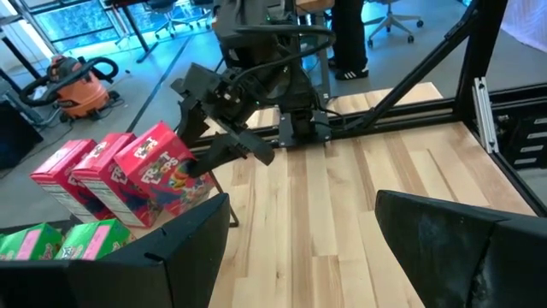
### If the two vertical halves of the frame changed places, would the shelf green box at 97,238 be found to the right of the centre line?
yes

### In standard image coordinates, is the x value of the shelf green box at 97,238 greater than half the image width?
no

